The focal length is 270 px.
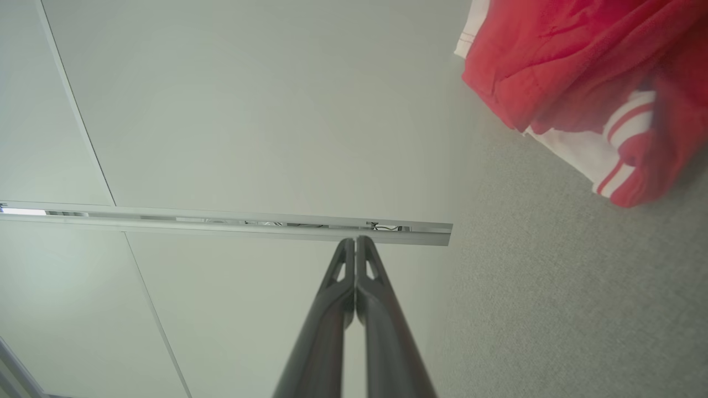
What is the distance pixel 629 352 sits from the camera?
12.5cm

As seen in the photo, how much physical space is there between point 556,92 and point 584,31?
0.111ft

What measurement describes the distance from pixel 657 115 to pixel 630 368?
11.9 cm

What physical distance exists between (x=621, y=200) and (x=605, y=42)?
0.073 meters

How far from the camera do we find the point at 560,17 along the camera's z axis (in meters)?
0.140

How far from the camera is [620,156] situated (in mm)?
123

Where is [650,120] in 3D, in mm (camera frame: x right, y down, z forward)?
(130, -44, 112)

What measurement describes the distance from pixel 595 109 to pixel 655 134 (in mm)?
27

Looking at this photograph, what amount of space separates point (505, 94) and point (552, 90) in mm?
21

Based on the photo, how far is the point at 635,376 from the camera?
0.122 m

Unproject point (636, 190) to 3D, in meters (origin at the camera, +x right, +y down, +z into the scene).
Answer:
(0.132, -0.014, 0.121)

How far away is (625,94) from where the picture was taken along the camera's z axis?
0.393ft

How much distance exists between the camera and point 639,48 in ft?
0.351

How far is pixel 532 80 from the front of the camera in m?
0.126

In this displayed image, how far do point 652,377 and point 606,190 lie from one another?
0.090 metres

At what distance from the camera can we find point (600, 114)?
127 mm

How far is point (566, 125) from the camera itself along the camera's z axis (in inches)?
5.38

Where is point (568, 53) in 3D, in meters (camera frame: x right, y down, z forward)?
(0.100, -0.077, 0.121)
